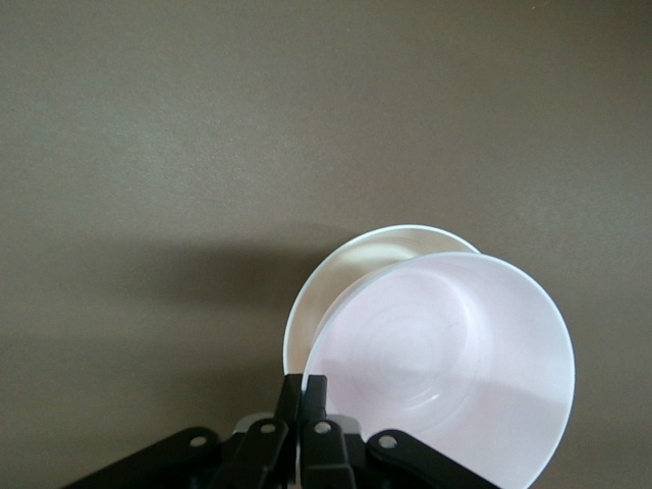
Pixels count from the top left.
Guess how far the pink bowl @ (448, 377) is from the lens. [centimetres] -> About 19.9 centimetres.
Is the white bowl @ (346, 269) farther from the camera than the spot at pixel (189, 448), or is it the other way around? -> The white bowl @ (346, 269).
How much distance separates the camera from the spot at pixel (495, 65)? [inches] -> About 9.2 inches.
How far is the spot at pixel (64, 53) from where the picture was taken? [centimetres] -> About 18.7 centimetres.
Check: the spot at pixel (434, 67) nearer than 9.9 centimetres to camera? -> No.
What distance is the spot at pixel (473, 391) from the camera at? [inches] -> About 7.5 inches.
